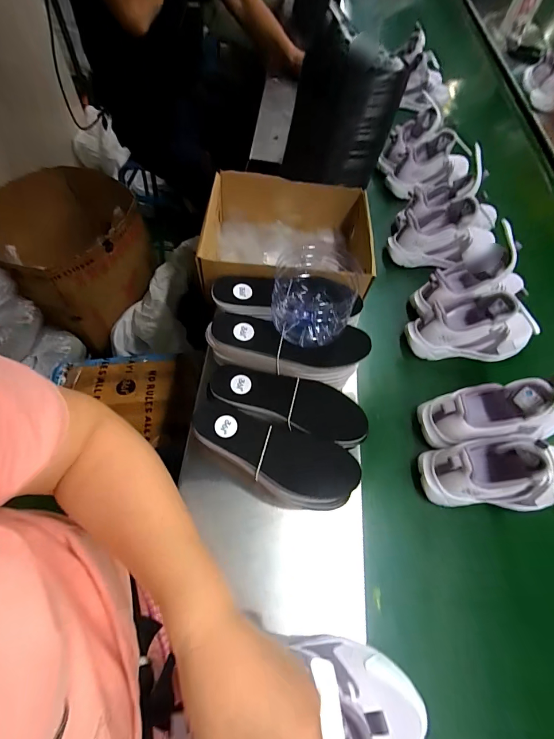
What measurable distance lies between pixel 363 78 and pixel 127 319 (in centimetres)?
101.4

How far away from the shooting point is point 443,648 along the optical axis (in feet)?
1.306

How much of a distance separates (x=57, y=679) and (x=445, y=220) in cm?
79.9

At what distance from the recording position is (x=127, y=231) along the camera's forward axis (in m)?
1.062

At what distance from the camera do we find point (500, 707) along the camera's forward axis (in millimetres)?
367

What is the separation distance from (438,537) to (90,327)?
1163 mm

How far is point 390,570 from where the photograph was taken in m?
0.448

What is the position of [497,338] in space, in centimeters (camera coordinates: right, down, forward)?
(36.3, -5.1, 56.7)

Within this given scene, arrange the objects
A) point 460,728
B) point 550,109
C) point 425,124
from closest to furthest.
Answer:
point 460,728
point 425,124
point 550,109

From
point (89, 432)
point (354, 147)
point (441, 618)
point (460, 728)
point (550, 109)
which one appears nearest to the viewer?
point (89, 432)

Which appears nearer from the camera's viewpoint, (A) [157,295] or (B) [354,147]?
(B) [354,147]

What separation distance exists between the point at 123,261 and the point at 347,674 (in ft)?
3.688

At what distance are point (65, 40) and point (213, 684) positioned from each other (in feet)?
8.553

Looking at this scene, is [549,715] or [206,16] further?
[206,16]

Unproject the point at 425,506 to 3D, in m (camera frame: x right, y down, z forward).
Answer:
(0.209, 0.192, 0.484)

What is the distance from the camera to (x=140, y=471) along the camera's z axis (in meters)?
0.251

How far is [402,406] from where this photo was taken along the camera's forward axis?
56.3 centimetres

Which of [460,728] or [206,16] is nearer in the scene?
[460,728]

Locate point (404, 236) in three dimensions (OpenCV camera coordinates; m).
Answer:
(0.248, -0.260, 0.672)

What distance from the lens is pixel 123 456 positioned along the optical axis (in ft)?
0.831

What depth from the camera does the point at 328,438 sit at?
0.431 m

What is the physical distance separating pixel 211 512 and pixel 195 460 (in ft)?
0.218

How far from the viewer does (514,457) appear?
0.482 meters
